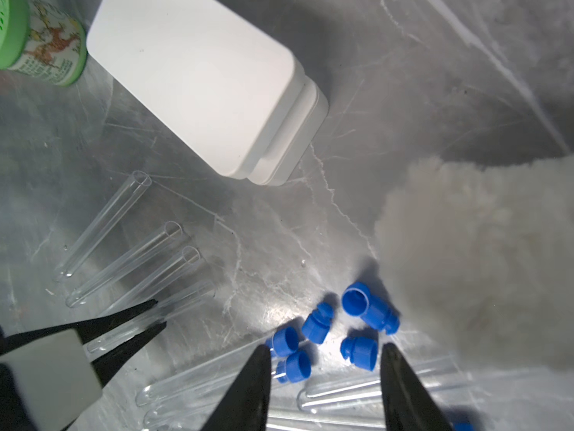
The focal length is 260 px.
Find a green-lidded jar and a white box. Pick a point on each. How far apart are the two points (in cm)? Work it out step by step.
Green-lidded jar: at (16, 36), depth ≈ 20.5 cm
White box: at (195, 72), depth ≈ 13.6 cm
Gap across the image ≈ 18.3 cm
Depth gap = 20.5 - 13.6 = 6.9 cm
Straight-line distance = √(gap across the image² + depth gap²) = √(18.3² + 6.9²) = 19.6 cm
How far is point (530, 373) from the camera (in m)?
0.133
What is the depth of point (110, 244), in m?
0.239
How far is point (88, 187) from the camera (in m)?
0.249
